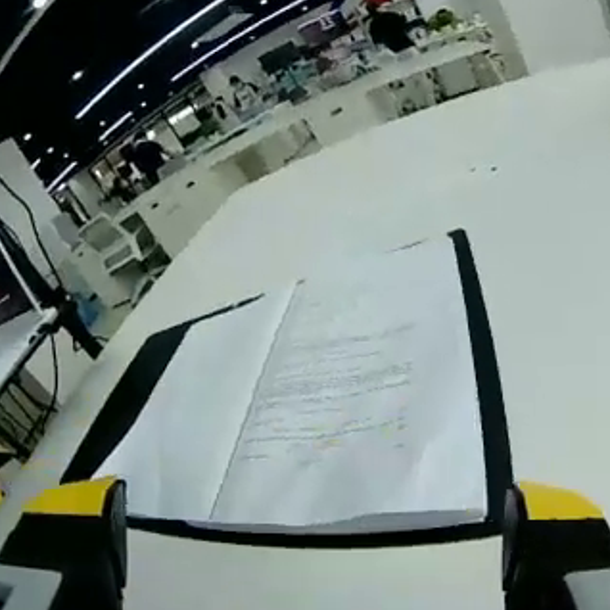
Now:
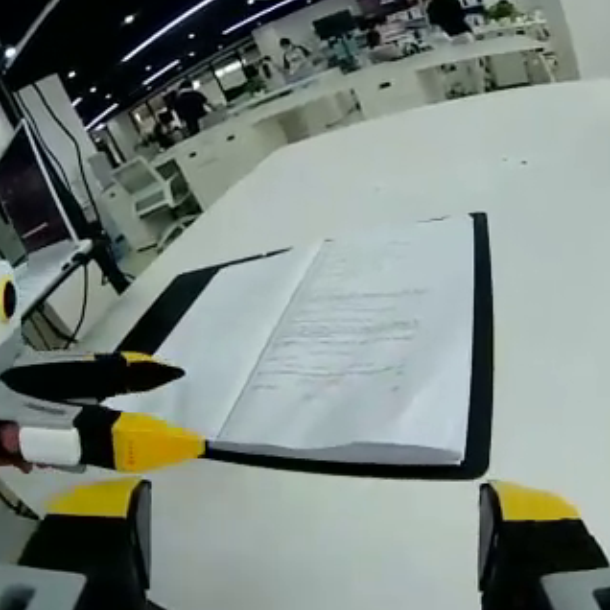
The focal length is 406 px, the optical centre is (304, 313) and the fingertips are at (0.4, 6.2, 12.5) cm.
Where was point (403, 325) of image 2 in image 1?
[395, 369]
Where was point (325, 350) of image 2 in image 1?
[314, 407]
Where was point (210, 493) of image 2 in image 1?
[206, 578]
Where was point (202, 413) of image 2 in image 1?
[190, 494]
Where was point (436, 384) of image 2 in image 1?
[444, 435]
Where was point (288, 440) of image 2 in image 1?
[289, 516]
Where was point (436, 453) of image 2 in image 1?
[455, 515]
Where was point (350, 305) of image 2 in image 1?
[334, 353]
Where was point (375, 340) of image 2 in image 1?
[367, 391]
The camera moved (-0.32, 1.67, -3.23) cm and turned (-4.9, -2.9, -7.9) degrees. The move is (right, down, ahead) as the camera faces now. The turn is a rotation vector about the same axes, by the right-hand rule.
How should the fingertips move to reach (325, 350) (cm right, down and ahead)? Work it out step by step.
Match in image 1: (314, 407)
Lens distortion: too large to triangulate
Estimated depth ≈ 33.8 cm
Right of the camera = (x − centre x) × depth / focal length = (325 − 304) × 33.8 / 406 = 1.7 cm
Down from the camera = (y − centre y) × depth / focal length = (350 − 313) × 33.8 / 406 = 3.1 cm
From the fingertips = (right, down, depth) − fingertips = (1.7, 3.1, 33.8) − (0.4, 6.2, 12.5) = (1.3, -3.1, 21.3) cm
Between the fingers? no
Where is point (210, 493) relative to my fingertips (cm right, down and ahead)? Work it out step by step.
Match in image 1: (206, 578)
Lens distortion: too large to triangulate
Estimated depth ≈ 27.4 cm
Right of the camera ≈ -7.0 cm
Down from the camera ≈ 13.4 cm
From the fingertips = (right, down, depth) − fingertips = (-7.0, 13.4, 27.4) − (0.4, 6.2, 12.5) = (-7.4, 7.2, 14.9) cm
Between the fingers? no
